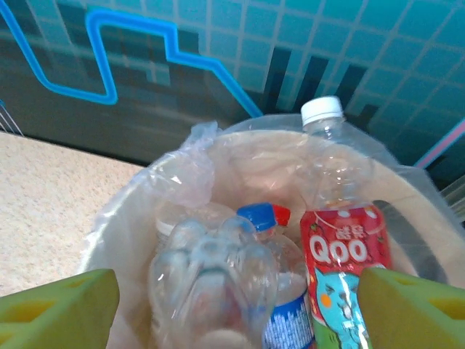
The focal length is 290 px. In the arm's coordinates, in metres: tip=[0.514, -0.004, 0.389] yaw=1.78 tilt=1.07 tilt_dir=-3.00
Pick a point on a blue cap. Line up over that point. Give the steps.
Blue cap: pixel (260, 214)
Spot straight below the gripper: (214, 333)
Offset right in the image ≈ 0.033 m
Offset up in the image ≈ 0.083 m
Image right, in the arm's axes = (cos(yaw), sin(yaw)) = (cos(1.78), sin(1.78)) = (-0.208, 0.978)
Image up, in the arm's axes = (-sin(yaw), cos(yaw)) = (-0.978, -0.208)
Move = offset right * image right + offset up * image up = 0.033 * (-0.208, 0.978) + 0.083 * (-0.978, -0.208) = (-0.088, 0.015) m
Goal = tip + move = (0.514, -0.004) + (-0.088, 0.015) = (0.426, 0.011) m
Distance to move = sqrt((-0.088)^2 + 0.015^2) = 0.089 m
Lined up already (within 0.02 m)? 0.089 >= 0.02, so no
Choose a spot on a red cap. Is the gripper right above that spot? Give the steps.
Red cap: pixel (283, 217)
Spot straight below the gripper: (214, 333)
Offset right in the image ≈ 0.067 m
Offset up in the image ≈ 0.105 m
Image right, in the arm's axes = (cos(yaw), sin(yaw)) = (cos(1.78), sin(1.78)) = (-0.208, 0.978)
Image up, in the arm's axes = (-sin(yaw), cos(yaw)) = (-0.978, -0.208)
Move = offset right * image right + offset up * image up = 0.067 * (-0.208, 0.978) + 0.105 * (-0.978, -0.208) = (-0.117, 0.044) m
Goal = tip + move = (0.514, -0.004) + (-0.117, 0.044) = (0.397, 0.040) m
Distance to move = sqrt((-0.117)^2 + 0.044^2) = 0.125 m
Lined up (within 0.02 m)? 0.125 >= 0.02, so no
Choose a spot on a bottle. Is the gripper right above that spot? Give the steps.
Bottle: pixel (343, 227)
Spot straight below the gripper: (214, 333)
Offset right in the image ≈ 0.080 m
Offset up in the image ≈ 0.057 m
Image right, in the arm's axes = (cos(yaw), sin(yaw)) = (cos(1.78), sin(1.78)) = (-0.208, 0.978)
Image up, in the arm's axes = (-sin(yaw), cos(yaw)) = (-0.978, -0.208)
Move = offset right * image right + offset up * image up = 0.080 * (-0.208, 0.978) + 0.057 * (-0.978, -0.208) = (-0.072, 0.066) m
Goal = tip + move = (0.514, -0.004) + (-0.072, 0.066) = (0.442, 0.062) m
Distance to move = sqrt((-0.072)^2 + 0.066^2) = 0.098 m
Lined up (within 0.02 m)? 0.098 >= 0.02, so no
